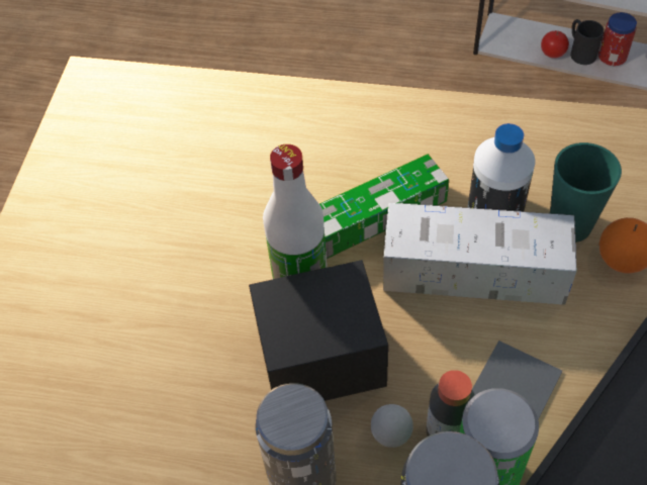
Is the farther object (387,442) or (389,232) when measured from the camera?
(389,232)

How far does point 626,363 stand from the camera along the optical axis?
0.962m

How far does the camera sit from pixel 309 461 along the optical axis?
789mm

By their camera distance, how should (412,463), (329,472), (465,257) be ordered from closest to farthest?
1. (412,463)
2. (329,472)
3. (465,257)

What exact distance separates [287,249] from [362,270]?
0.263 ft

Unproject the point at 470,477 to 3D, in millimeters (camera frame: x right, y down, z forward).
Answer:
(119, 191, 753)

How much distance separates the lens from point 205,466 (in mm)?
921

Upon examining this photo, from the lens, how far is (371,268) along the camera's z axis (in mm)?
1045

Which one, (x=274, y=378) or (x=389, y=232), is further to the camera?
(x=389, y=232)

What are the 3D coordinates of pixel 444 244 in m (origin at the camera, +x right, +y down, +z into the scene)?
(0.127, 0.002, 0.976)

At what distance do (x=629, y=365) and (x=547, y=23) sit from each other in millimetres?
1706

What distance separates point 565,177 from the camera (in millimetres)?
1033

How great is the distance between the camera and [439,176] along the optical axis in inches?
41.75

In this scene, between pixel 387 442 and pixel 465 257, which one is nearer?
pixel 387 442

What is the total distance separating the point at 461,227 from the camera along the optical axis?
0.987 m

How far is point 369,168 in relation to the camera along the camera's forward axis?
1126 millimetres

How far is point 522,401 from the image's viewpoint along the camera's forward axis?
815mm

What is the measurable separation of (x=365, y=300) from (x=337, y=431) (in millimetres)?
139

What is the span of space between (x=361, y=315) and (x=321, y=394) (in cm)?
9.8

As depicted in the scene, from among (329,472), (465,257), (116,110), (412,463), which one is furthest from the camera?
(116,110)

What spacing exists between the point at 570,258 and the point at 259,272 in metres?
0.340

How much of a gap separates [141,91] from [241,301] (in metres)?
0.356

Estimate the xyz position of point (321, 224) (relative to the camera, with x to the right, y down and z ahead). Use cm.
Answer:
(-0.1, -1.7, 91.5)
